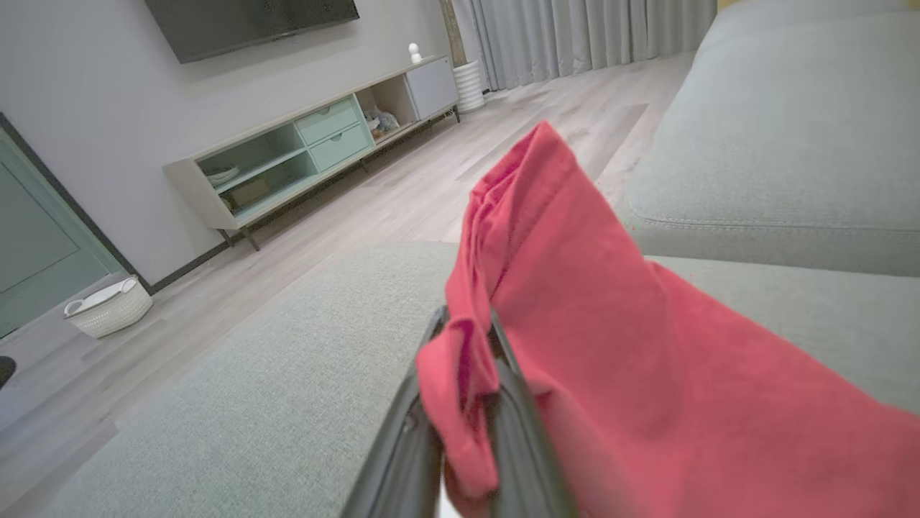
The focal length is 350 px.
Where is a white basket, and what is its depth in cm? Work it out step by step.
Location: (108, 306)
Edges: (100, 290), (118, 331)
Apparent size = √((118 − 100)² + (331 − 290)²) = 45 px
Actual size ≈ 20.5 cm
Depth = focal length × actual size / apparent size = 350 × 20.5 / 45 = 159.4 cm
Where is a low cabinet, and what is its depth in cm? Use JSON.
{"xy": [317, 150], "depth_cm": 193.8}
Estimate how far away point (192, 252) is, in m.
1.87
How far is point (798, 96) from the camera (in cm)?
49.3
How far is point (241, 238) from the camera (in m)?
2.05
